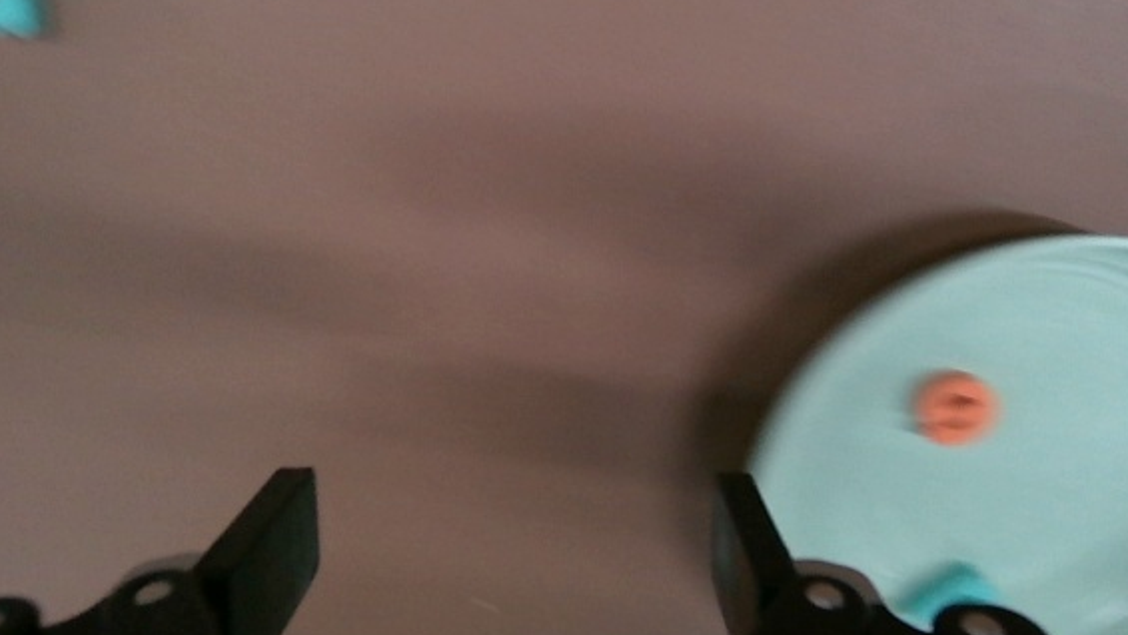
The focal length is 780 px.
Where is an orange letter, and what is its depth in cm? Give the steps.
Location: (955, 408)
Edges: (913, 407), (999, 407)
Size in the image = 999 - 913 = 86 px
Physical size ≈ 3.1 cm
Depth = focal length × physical size / size in the image = 780 × 3.1 / 86 = 28.1 cm
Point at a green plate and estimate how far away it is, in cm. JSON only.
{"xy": [1087, 334], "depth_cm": 26.3}
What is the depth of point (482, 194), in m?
0.241
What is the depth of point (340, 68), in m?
0.227
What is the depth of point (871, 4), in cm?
23.0
